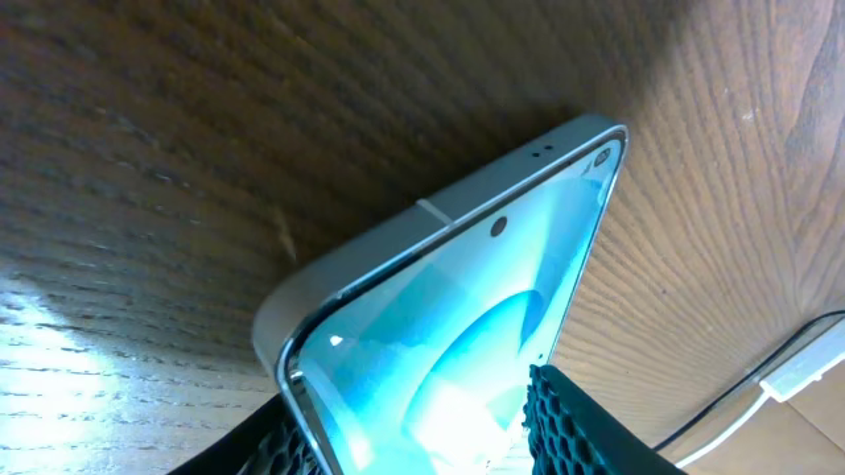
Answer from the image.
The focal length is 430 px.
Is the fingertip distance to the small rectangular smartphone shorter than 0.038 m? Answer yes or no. Yes
